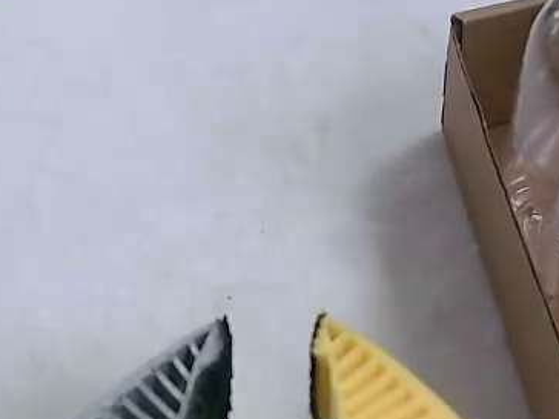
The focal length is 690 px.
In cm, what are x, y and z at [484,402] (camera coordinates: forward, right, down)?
(19.7, 5.9, 5.6)

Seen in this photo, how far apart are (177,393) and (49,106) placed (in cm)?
20.3

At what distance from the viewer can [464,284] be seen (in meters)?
0.218

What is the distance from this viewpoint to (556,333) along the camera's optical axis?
0.509ft

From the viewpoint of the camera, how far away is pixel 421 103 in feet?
0.858

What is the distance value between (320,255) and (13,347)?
0.343 feet

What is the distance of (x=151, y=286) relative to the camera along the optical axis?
0.231m

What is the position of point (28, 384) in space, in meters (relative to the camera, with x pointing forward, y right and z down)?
(0.217, -0.079, 0.055)

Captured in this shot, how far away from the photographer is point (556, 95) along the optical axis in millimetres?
147

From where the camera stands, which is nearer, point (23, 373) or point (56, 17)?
point (23, 373)

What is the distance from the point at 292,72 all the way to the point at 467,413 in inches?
5.81

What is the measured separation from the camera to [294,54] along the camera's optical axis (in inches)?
11.17

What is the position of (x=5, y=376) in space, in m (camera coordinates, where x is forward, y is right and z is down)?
(0.220, -0.087, 0.053)

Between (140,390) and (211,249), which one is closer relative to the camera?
(140,390)

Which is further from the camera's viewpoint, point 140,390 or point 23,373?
point 23,373

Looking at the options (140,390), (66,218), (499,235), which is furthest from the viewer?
(66,218)

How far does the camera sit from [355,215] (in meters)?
0.237

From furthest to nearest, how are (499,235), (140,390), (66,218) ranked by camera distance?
1. (66,218)
2. (499,235)
3. (140,390)

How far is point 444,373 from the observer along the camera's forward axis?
0.666 ft

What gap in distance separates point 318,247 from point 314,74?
0.080 metres

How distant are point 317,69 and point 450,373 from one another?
13.3 centimetres

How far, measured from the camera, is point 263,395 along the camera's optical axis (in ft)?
0.675

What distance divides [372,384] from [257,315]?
0.358 feet
